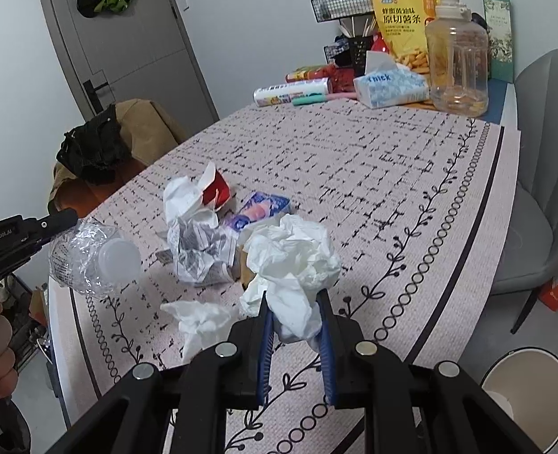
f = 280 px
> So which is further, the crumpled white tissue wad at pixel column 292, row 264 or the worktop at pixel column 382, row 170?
worktop
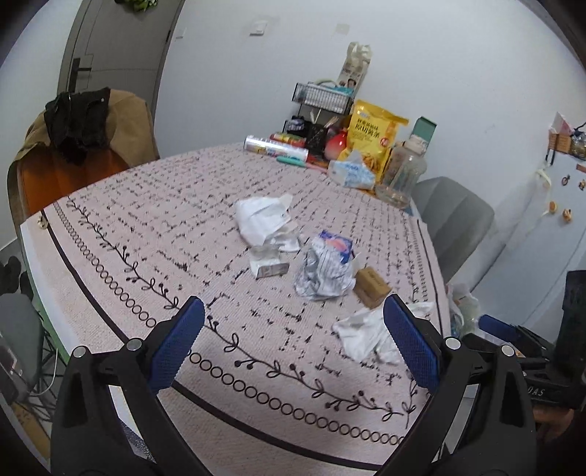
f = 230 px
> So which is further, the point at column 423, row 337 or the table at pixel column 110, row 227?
table at pixel column 110, row 227
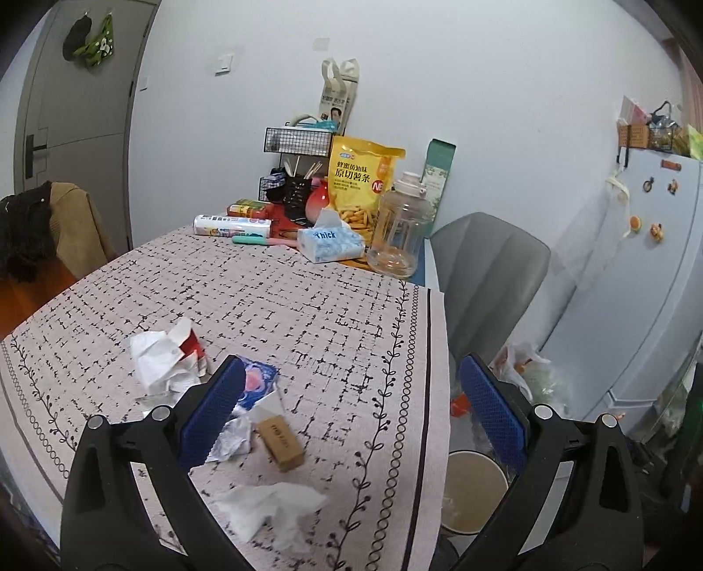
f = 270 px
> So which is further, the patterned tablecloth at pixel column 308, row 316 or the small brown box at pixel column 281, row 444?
patterned tablecloth
